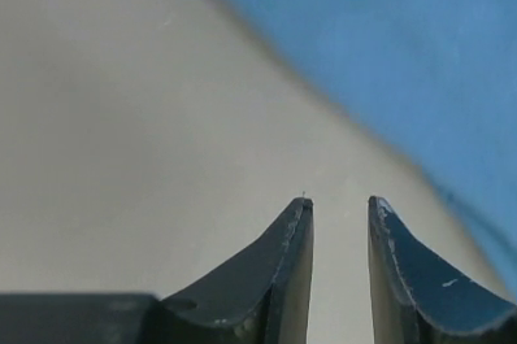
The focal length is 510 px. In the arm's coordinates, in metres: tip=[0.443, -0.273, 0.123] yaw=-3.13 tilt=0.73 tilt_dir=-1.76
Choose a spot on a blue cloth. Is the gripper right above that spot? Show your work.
Blue cloth: pixel (515, 1)
Going straight down, the gripper lands at: (306, 153)
Error right in the picture ≈ 0.101 m
Error up in the picture ≈ 0.071 m
Picture right, in the arm's axes = (cos(yaw), sin(yaw)) = (cos(-3.13), sin(-3.13)) = (-1.000, -0.012)
Picture up, in the arm's axes = (-sin(yaw), cos(yaw)) = (0.012, -1.000)
Move = error right · picture right + error up · picture up = 0.101 · (-1.000, -0.012) + 0.071 · (0.012, -1.000) = (-0.100, -0.072) m
New position = tip + move = (0.443, -0.273) + (-0.100, -0.072) = (0.343, -0.345) m
Length of the move = √((-0.100)² + (-0.072)²) = 0.123 m
Lined up (within 0.02 m)? 0.123 ≥ 0.02, so no
